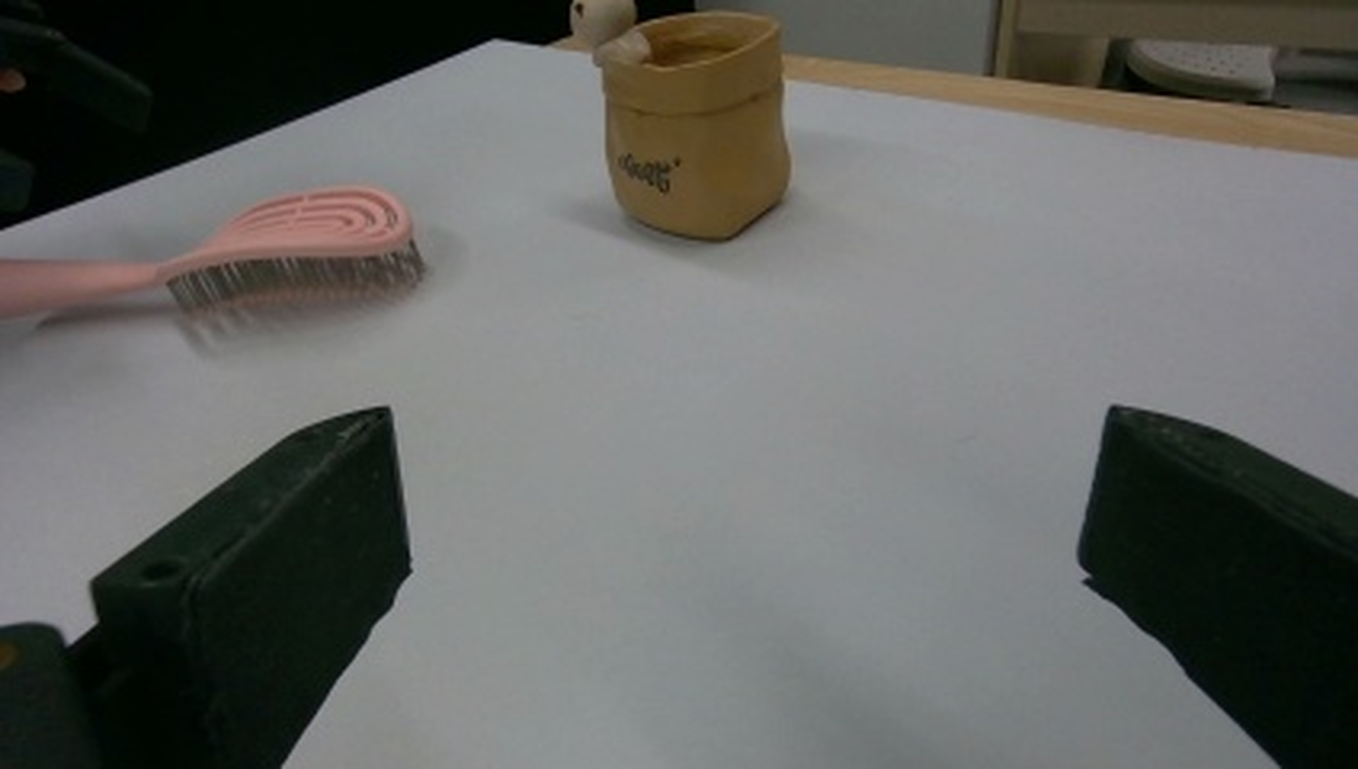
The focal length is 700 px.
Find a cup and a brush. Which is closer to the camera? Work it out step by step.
Cup: at (696, 126), depth ~ 27.5 cm
Brush: at (273, 248), depth ~ 30.5 cm
Depths: 27.5 < 30.5
Answer: cup
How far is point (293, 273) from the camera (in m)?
0.339
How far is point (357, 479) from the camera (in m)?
0.080
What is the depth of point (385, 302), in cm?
31.9
